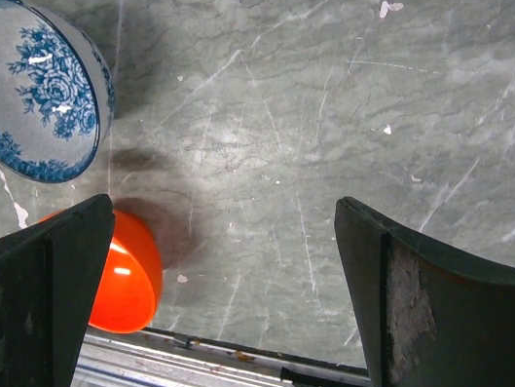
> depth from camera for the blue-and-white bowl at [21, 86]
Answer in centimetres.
Roughly 27.7 cm.
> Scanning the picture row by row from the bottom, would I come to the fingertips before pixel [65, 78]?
Yes.
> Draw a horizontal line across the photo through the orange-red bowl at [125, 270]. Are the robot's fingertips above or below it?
In the photo, the robot's fingertips are above the orange-red bowl at [125, 270].
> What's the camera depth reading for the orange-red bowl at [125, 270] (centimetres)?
Roughly 33.1 cm.
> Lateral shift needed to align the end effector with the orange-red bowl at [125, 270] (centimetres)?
Best guess: 9.5 cm to the left.
